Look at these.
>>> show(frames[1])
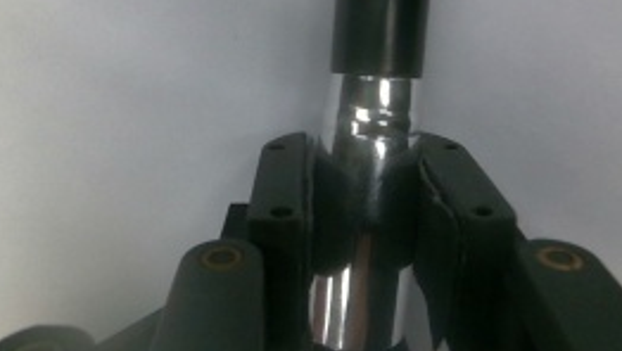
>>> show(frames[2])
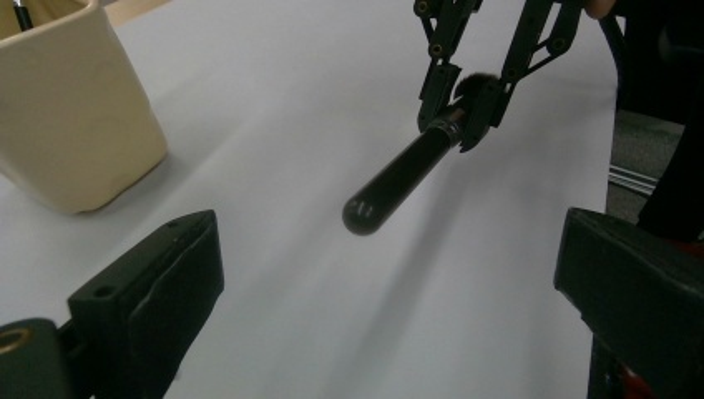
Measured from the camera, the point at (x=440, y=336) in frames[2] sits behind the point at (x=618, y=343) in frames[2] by 11.6 centimeters.
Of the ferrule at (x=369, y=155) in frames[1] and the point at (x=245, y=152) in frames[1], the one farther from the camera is the point at (x=245, y=152) in frames[1].
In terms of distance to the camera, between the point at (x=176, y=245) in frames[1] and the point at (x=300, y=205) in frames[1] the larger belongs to the point at (x=176, y=245) in frames[1].
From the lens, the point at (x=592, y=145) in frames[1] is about 10.6 centimeters away.
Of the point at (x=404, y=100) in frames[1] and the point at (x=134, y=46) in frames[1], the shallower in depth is the point at (x=404, y=100) in frames[1].
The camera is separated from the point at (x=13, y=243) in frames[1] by 11.5 centimeters.
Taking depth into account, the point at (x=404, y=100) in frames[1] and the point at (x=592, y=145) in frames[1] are 5.5 centimeters apart.
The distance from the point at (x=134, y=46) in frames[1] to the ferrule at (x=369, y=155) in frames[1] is 5.7 centimeters.
